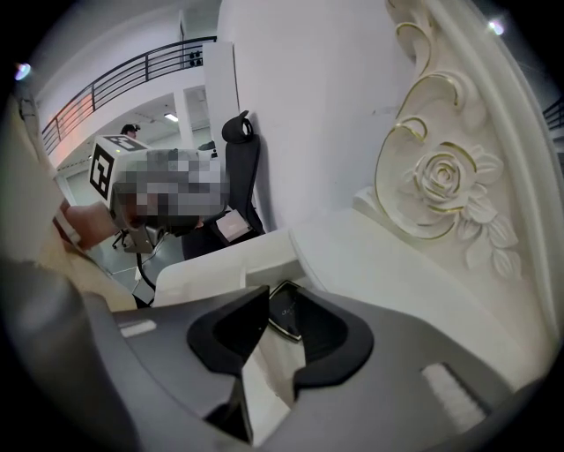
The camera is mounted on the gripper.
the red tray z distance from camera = no red tray in this image
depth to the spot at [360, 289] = 10.8 cm
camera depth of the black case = 14.6 cm
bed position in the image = not in the image
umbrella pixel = umbrella not visible
